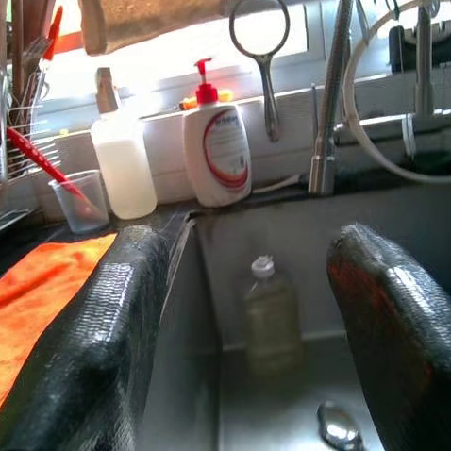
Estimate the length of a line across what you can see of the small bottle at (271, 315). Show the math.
Physical span ≈ 7.3 cm
Opposite edges: (246, 316), (297, 314)
Span in the image = √((297 - 246)² + (316 - 314)²) = 51 px
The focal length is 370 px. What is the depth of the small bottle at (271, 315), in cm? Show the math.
Depth = focal length · physical span / span in the image = 370 · 7.3 / 51 = 53.0 cm
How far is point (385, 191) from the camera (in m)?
0.498
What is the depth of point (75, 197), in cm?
50.3
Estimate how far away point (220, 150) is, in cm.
49.5
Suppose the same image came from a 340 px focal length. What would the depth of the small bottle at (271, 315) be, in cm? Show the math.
Depth = focal length · physical span / span in the image = 340 · 7.3 / 51 = 48.7 cm
